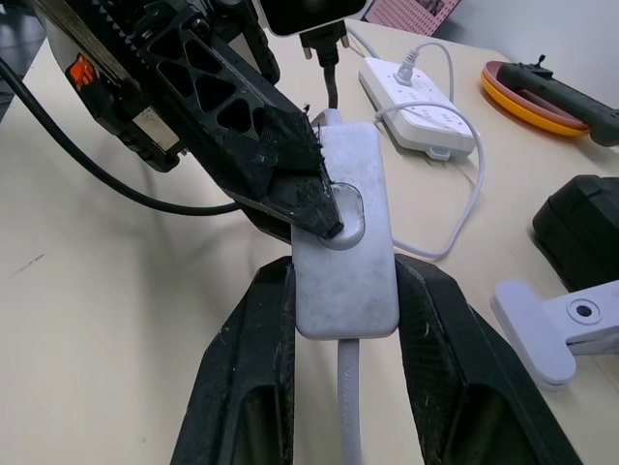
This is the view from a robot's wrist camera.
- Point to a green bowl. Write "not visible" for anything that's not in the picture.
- not visible
